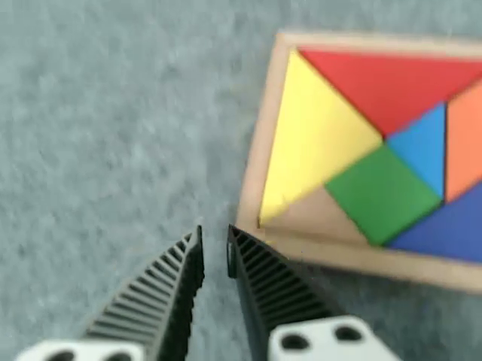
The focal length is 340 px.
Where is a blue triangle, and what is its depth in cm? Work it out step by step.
Position in the image: (419, 144)
Edges: (392, 149), (443, 150)
Apparent span = sqrt((443 - 392)^2 + (150 - 149)^2) = 51 px
True span: about 2.1 cm
Distance from the camera = focal length * true span / apparent span = 340 * 2.1 / 51 = 14.0 cm
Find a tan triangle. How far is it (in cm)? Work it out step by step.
Position in the image: (313, 214)
Edges: (314, 234), (322, 187)
Apparent span = sqrt((322 - 314)^2 + (234 - 187)^2) = 48 px
True span: about 2.0 cm
Distance from the camera = focal length * true span / apparent span = 340 * 2.0 / 48 = 14.2 cm
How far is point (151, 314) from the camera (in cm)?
8.4
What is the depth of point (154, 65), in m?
0.183
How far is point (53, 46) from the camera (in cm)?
19.9
